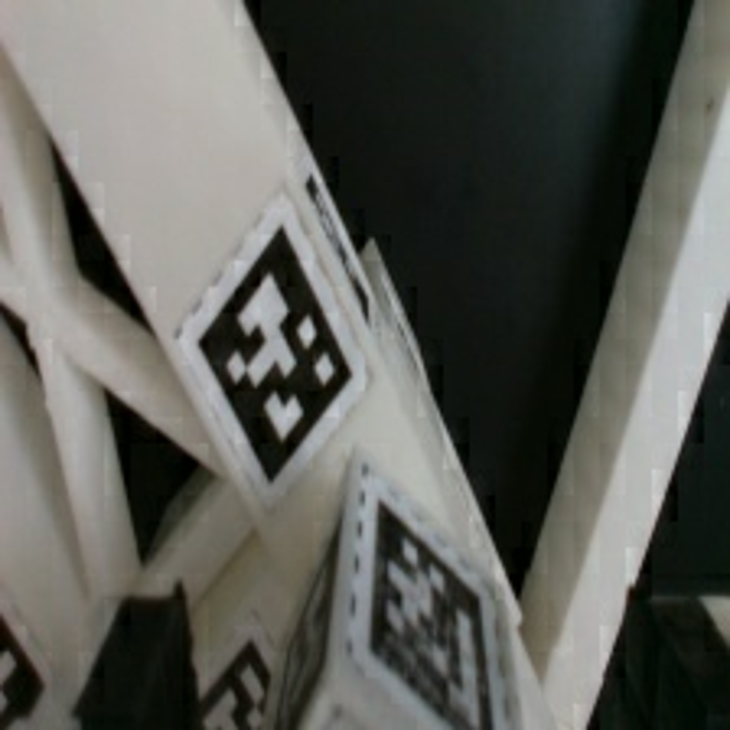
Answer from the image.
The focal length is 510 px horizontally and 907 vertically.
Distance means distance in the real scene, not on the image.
**Question:** Between point <643, 334> and point <575, 536>, how far is it?
**Answer:** 2 in.

**Question:** Estimate the distance between the camera and point <643, 334>.
**Answer:** 7 in.

**Question:** Who is nearer to the camera, point <63, 268> or point <575, 252>?
**Answer:** Point <63, 268>.

